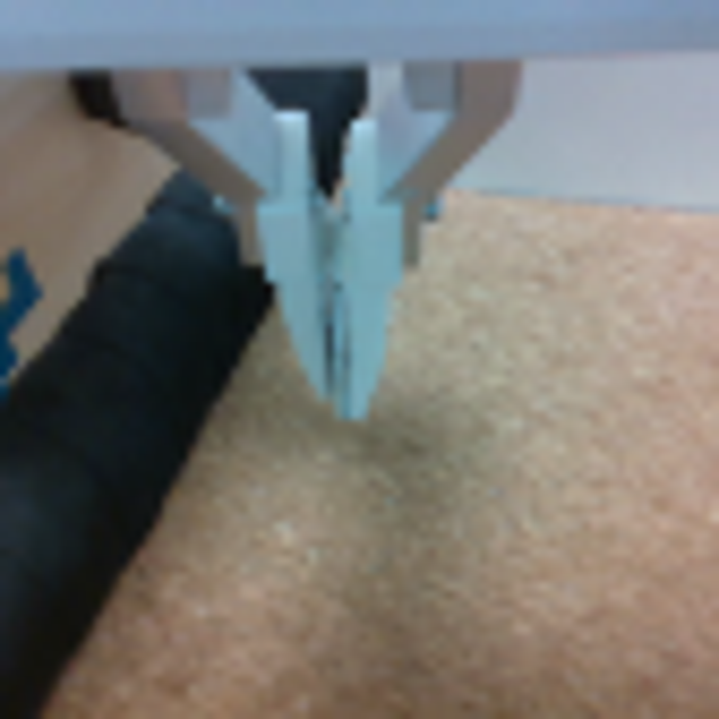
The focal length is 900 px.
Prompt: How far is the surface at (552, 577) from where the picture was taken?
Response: 291 millimetres

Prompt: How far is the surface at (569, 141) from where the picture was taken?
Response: 404 millimetres

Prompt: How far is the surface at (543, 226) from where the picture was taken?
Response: 413 millimetres

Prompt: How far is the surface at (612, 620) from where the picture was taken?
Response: 279 millimetres

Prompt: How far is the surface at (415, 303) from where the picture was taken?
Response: 386 millimetres

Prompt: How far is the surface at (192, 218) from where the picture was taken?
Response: 331 millimetres

